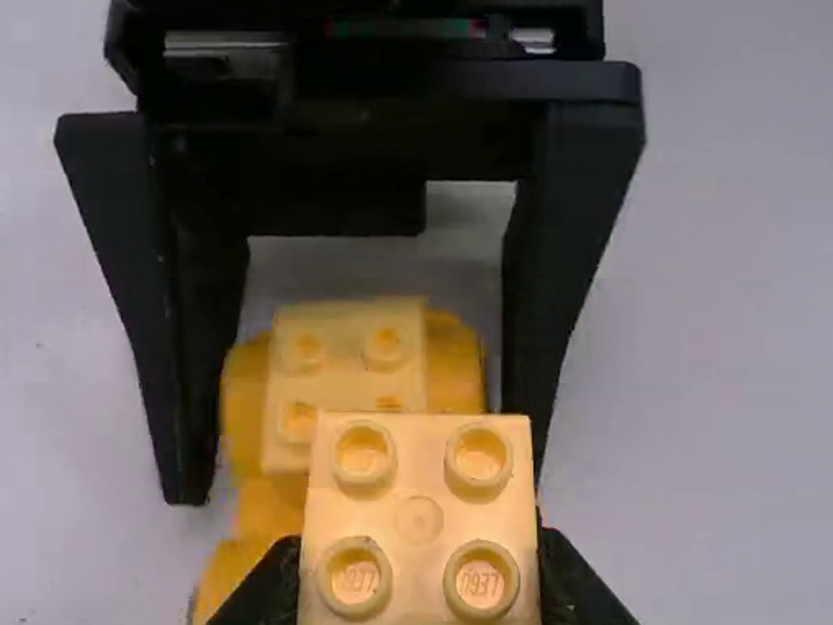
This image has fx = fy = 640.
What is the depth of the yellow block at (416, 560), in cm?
8.4
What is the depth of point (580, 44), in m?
0.125
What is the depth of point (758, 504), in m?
0.149
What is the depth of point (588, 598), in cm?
7.1
